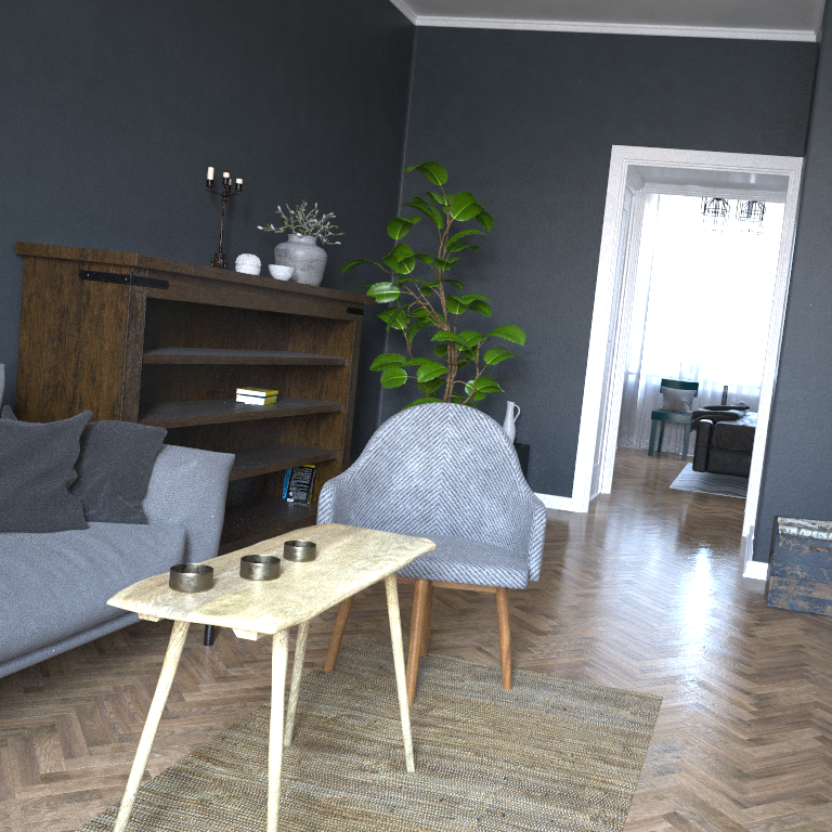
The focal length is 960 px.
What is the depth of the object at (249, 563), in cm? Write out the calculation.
Edge pixels: (169, 584), (316, 552)
Real size ~ 27.9 cm
Size in the image = sqrt((316 - 169)**2 + (584 - 552)**2) = 150 px
Depth = focal length * real size / size in the image = 960 * 27.9 / 150 = 178.6 cm
